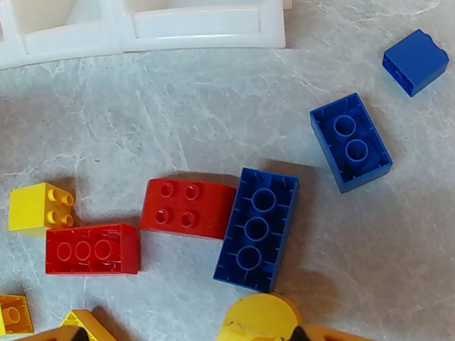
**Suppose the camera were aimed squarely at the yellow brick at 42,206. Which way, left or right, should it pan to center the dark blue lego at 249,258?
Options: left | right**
right

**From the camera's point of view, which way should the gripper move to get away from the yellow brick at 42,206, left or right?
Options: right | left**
right

